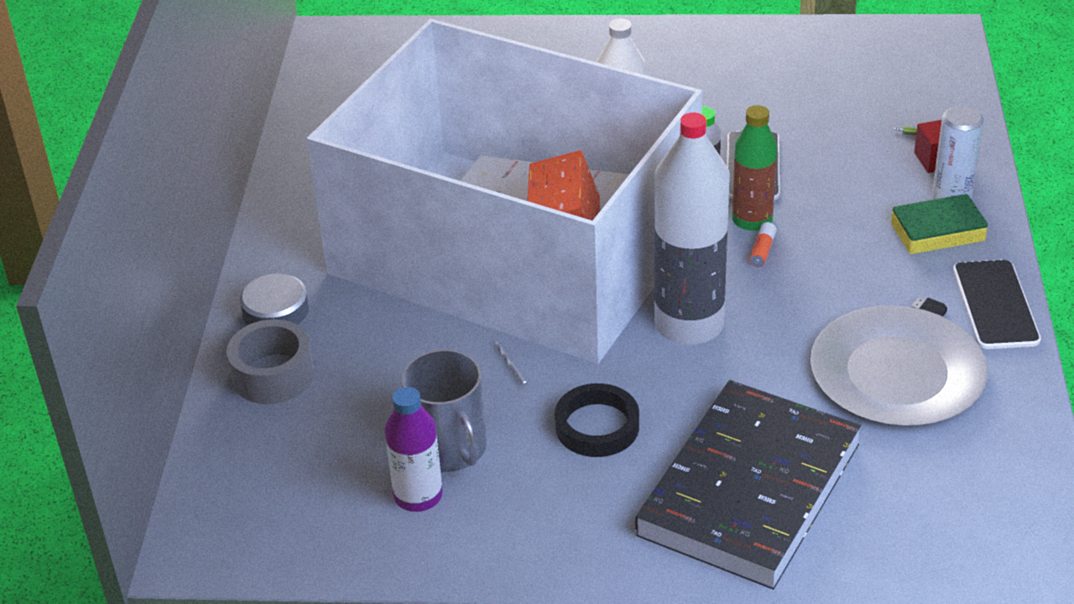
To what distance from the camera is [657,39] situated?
2778mm

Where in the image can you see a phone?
(996, 304)

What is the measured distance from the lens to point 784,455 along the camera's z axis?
2.066 m

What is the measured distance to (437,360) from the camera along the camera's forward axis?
2.114 metres

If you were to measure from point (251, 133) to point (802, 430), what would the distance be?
93.8 centimetres

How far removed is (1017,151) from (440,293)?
1782 mm

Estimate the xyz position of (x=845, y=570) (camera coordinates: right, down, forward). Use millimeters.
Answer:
(336, 292, 1978)

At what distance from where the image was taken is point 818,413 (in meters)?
2.115

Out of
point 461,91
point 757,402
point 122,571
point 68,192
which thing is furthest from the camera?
point 461,91

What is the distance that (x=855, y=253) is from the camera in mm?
2378

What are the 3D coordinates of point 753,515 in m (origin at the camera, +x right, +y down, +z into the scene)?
(0.238, 0.235, 2.000)

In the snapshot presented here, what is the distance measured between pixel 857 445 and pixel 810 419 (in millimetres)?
64

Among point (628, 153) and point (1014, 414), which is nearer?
point (1014, 414)

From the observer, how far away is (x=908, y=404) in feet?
7.085

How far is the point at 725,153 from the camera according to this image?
2554 millimetres

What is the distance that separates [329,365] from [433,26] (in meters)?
0.499

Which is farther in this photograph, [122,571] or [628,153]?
[628,153]

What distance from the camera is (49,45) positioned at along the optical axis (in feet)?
13.508
